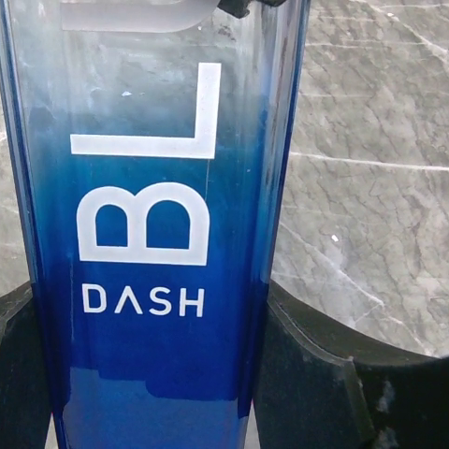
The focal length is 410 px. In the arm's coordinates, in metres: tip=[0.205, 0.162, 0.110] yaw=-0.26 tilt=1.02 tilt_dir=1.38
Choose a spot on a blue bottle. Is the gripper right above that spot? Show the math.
Blue bottle: pixel (151, 234)
Going straight down, the gripper lands at: (155, 273)
Gap right in the picture ≈ 0.008 m
Gap up in the picture ≈ 0.008 m
Picture right, in the arm's axes = (cos(yaw), sin(yaw)) = (cos(-0.26), sin(-0.26)) = (0.966, -0.257)
Picture up, in the arm's axes = (-sin(yaw), cos(yaw)) = (0.257, 0.966)
Move = gap right * picture right + gap up * picture up = 0.008 * (0.966, -0.257) + 0.008 * (0.257, 0.966) = (0.010, 0.006) m
New position = tip + move = (0.205, 0.162) + (0.010, 0.006) = (0.215, 0.168) m
Distance to move = sqrt(0.010^2 + 0.006^2) = 0.012 m
Lined up (within 0.02 m)? 0.012 < 0.02, so yes
